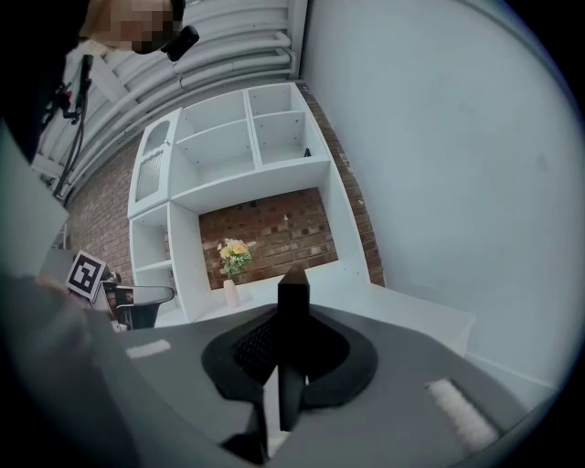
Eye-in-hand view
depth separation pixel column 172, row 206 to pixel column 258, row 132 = 15.2 cm
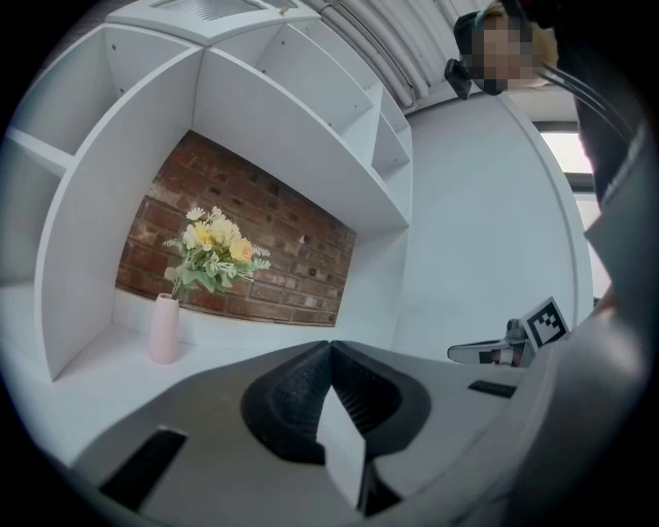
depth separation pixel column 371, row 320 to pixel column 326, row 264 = 17.2 cm
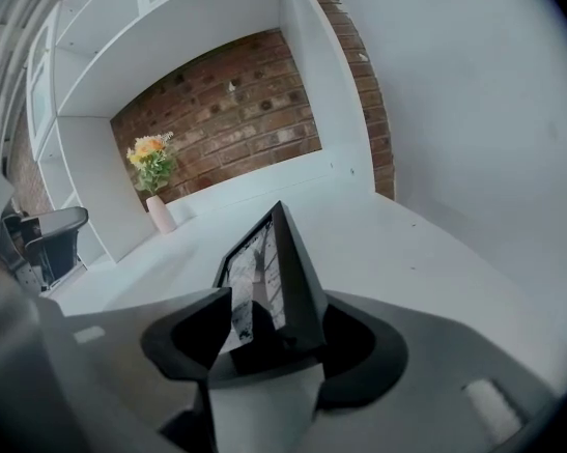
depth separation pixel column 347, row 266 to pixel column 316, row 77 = 10.1 cm
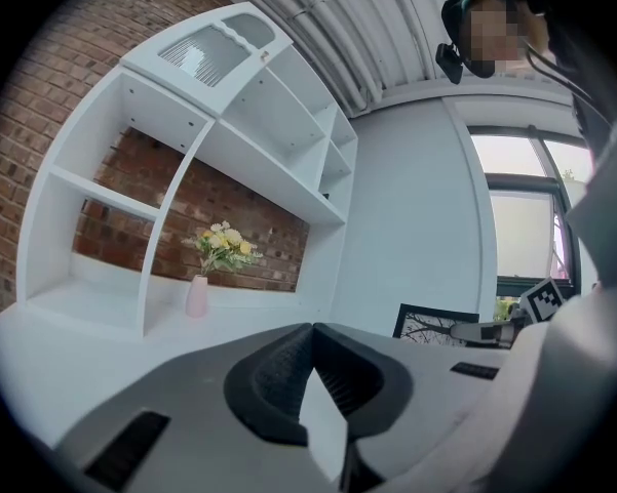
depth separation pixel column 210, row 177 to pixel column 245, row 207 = 14.2 cm
